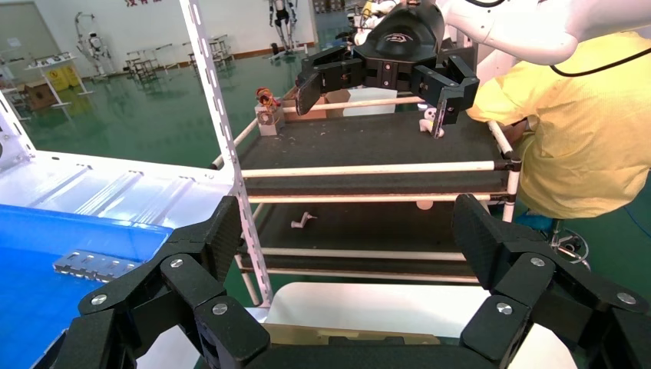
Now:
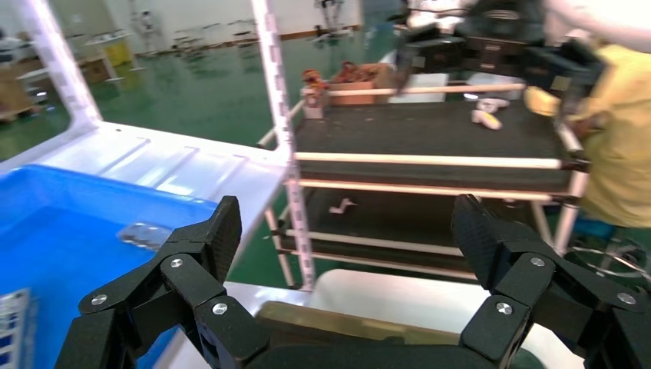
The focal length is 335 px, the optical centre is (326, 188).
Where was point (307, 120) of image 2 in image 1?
[262, 137]
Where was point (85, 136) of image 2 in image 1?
[17, 167]
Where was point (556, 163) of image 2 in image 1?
[493, 164]
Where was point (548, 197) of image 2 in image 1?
[489, 196]
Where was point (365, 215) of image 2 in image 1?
[325, 227]
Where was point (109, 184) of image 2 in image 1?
[43, 214]
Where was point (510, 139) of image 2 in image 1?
[453, 145]
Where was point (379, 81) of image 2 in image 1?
[331, 95]
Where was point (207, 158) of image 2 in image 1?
[153, 181]
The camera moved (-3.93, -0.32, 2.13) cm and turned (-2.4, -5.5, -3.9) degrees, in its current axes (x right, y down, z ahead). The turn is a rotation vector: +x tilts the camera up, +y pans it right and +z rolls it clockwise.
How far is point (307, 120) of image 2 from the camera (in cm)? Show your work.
Same point in image 1: (262, 137)
Lens distortion: small
Corrected for the turn = (262, 137) rotated by (2.4, 5.5, 3.9) degrees = (299, 120)
Disparity in x = 299 - 307 = -8 px, too small to triangulate
Depth by eye ≈ 155.5 cm
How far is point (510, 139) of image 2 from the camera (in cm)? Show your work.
Same point in image 1: (453, 145)
Lens distortion: small
Corrected for the turn = (453, 145) rotated by (2.4, 5.5, 3.9) degrees = (495, 139)
Disparity in x = 495 - 510 = -15 px
Pixels from centre = 495 - 326 = 169 px
Depth = (focal length × move right - pixels from centre × move ahead) / disparity = (335 × (-3.93) - 169 × 2.13) / (-15) = (-1316.55 - 359.97) / (-15) = -1676.52 / (-15) = 111.8 cm
